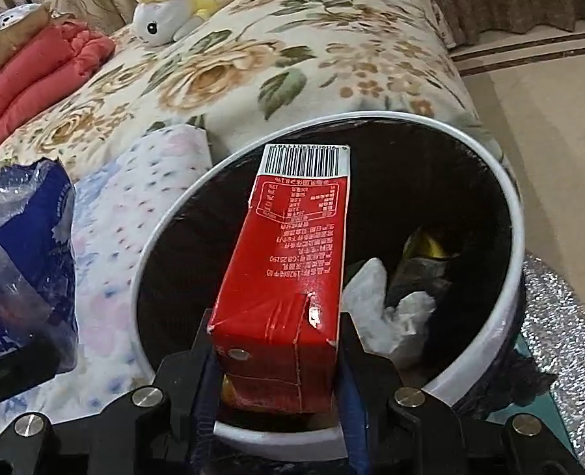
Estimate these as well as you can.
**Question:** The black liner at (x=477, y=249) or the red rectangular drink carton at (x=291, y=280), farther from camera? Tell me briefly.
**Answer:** The black liner is the more distant one.

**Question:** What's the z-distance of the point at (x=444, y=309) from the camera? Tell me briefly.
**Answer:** Approximately 7.9 inches.

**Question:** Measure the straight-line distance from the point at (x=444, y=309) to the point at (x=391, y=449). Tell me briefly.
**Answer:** Somewhere around 5.7 inches.

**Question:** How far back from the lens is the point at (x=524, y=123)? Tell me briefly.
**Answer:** Maybe 35.2 inches.

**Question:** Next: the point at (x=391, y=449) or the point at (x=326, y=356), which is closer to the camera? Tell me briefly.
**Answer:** Looks like the point at (x=391, y=449).

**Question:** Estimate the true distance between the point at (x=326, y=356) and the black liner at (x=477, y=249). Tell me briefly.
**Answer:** ~5.5 inches

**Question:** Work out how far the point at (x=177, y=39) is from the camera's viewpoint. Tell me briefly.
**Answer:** Depth: 28.9 inches.

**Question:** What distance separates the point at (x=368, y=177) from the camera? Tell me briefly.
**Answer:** Roughly 10.2 inches from the viewpoint.

